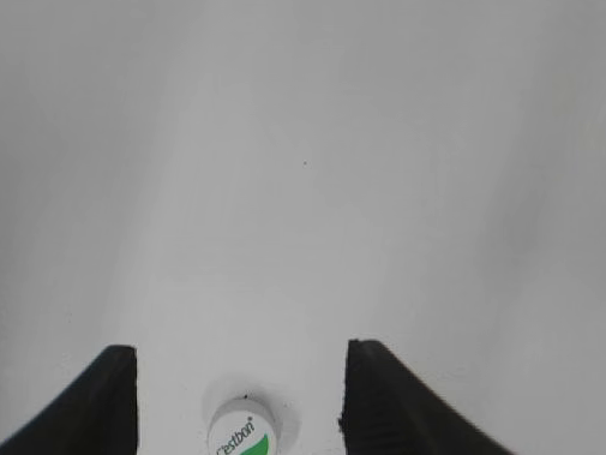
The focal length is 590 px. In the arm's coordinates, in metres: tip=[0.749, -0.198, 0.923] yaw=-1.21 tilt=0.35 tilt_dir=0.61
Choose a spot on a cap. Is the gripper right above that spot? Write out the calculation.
Cap: pixel (243, 439)
Spot straight below the gripper: (264, 293)
Error right in the image ≈ -0.009 m
Error up in the image ≈ -0.062 m
Image right, in the arm's axes = (cos(yaw), sin(yaw)) = (cos(-1.21), sin(-1.21)) = (0.353, -0.936)
Image up, in the arm's axes = (-sin(yaw), cos(yaw)) = (0.936, 0.353)
Move = error right × image right + error up × image up = -0.009 × (0.353, -0.936) + (-0.062) × (0.936, 0.353) = (-0.061, -0.013) m
New position = tip + move = (0.749, -0.198) + (-0.061, -0.013) = (0.688, -0.211) m
Length of the move = √((-0.061)² + (-0.013)²) = 0.062 m
Lined up (within 0.02 m)? 0.062 ≥ 0.02, so no
